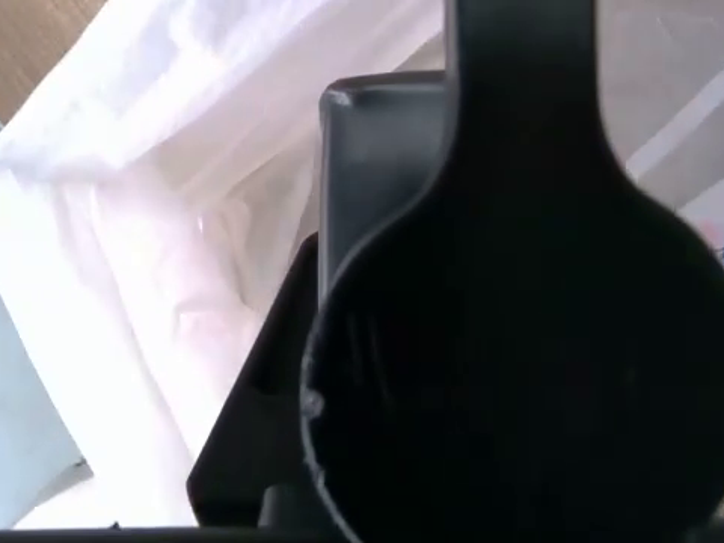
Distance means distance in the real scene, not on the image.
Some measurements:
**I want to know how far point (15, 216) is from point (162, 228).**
4.5 cm

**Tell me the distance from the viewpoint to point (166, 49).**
13.3 cm

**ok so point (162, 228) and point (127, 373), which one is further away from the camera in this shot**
Point (162, 228)

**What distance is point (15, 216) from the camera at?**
14.4 cm

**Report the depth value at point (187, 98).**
14.8 cm

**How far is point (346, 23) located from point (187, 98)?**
5.9 cm

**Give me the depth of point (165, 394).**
14.9 cm

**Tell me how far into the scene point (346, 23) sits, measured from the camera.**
16.5 cm

